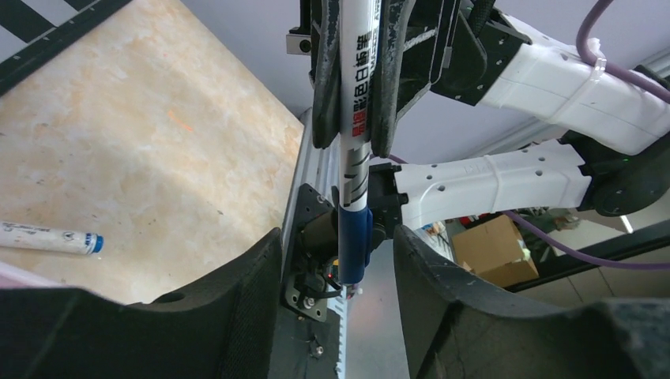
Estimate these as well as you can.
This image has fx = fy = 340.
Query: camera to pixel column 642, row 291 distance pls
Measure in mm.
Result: 3192 millimetres
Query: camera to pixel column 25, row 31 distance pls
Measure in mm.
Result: 266 millimetres
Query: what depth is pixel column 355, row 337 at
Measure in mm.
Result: 457 millimetres
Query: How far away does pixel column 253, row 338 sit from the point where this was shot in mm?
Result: 89 millimetres
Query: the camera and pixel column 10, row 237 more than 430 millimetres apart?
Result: nope
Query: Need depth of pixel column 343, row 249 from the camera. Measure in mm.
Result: 126 millimetres
